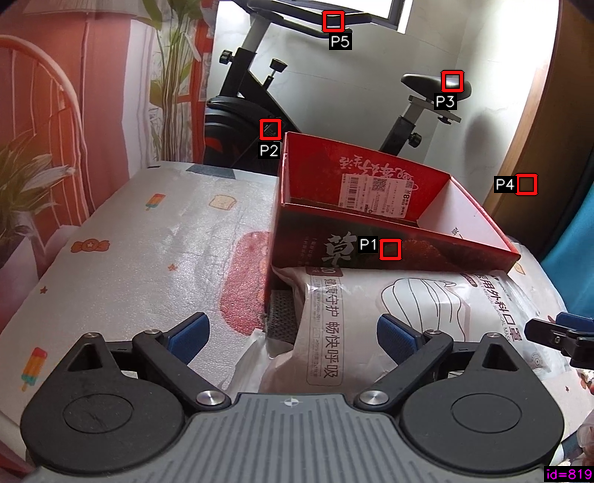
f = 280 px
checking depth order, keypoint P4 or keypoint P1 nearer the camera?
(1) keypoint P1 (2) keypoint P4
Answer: 1
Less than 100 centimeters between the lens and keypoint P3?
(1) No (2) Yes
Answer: 2
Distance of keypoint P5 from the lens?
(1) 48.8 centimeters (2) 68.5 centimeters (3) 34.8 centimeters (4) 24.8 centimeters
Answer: 1
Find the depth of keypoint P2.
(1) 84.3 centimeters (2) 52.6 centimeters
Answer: 1
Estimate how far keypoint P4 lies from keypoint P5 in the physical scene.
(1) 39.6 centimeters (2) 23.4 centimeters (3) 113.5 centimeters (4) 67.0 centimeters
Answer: 4
